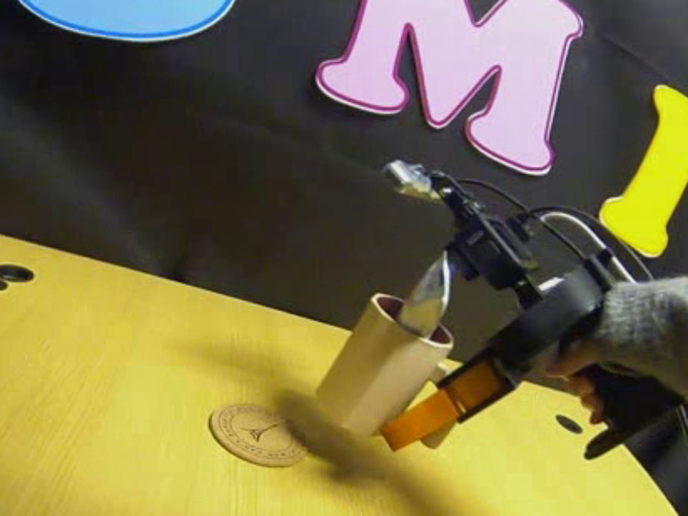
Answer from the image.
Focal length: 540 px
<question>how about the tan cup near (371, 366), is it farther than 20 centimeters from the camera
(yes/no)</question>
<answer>Yes</answer>
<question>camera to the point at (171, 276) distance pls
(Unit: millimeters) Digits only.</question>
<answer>708</answer>
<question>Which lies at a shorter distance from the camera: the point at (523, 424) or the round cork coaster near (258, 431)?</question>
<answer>round cork coaster near (258, 431)</answer>
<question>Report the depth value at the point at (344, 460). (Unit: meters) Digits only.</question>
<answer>0.445</answer>
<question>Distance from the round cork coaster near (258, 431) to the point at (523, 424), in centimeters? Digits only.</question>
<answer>45.7</answer>
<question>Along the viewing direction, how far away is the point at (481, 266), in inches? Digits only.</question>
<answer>15.5</answer>
